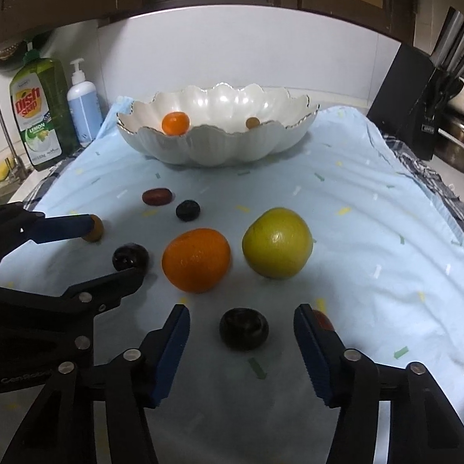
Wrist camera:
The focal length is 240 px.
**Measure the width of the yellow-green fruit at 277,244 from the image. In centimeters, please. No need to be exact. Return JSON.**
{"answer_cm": 5}

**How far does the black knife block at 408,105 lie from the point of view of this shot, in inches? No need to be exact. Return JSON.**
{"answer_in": 12}

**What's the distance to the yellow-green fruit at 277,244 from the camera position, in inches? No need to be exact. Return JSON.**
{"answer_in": 6}

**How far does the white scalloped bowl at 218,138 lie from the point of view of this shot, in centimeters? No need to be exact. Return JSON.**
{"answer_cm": 21}

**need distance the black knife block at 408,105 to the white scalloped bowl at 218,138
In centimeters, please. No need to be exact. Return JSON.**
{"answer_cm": 38}

